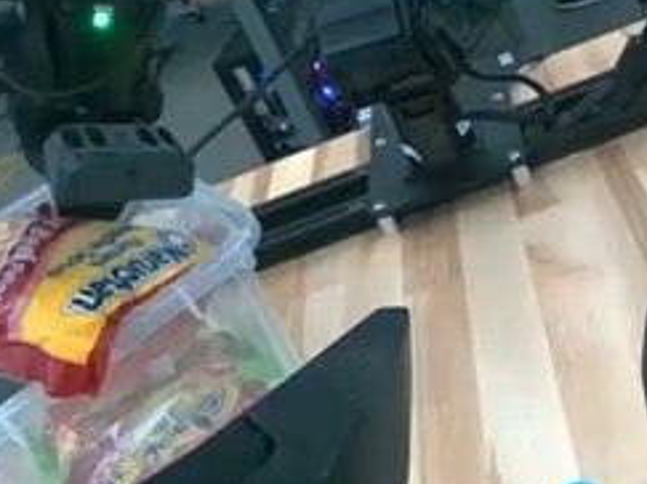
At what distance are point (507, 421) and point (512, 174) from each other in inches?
9.22

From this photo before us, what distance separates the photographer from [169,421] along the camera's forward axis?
0.435m

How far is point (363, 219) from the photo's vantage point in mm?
676

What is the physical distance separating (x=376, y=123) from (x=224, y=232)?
0.329 m

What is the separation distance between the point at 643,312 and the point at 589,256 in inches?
2.72

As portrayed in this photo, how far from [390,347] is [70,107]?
1.075 ft

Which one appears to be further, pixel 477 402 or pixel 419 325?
pixel 419 325

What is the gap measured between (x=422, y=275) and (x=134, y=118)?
0.828ft

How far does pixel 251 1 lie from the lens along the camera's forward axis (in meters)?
1.937

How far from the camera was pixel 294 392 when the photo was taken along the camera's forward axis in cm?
8.1

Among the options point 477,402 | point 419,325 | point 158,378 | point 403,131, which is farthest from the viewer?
point 403,131

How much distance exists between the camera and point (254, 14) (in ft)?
6.396

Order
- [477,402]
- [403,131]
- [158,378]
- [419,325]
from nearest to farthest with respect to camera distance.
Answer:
[158,378]
[477,402]
[419,325]
[403,131]

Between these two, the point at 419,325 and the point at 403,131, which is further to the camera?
the point at 403,131

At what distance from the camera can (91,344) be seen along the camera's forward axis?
381 mm

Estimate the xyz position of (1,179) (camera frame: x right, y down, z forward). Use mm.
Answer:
(-1458, -296, 4239)

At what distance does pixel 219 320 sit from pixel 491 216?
25.5 centimetres

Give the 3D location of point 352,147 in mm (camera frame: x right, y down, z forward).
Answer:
(30, -89, 815)

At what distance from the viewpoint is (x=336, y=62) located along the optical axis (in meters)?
0.593

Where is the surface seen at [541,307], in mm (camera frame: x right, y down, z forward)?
(132, 39, 508)

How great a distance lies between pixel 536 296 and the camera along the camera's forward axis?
1.705ft

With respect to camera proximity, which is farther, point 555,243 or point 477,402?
point 555,243

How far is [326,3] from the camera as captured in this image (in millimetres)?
582
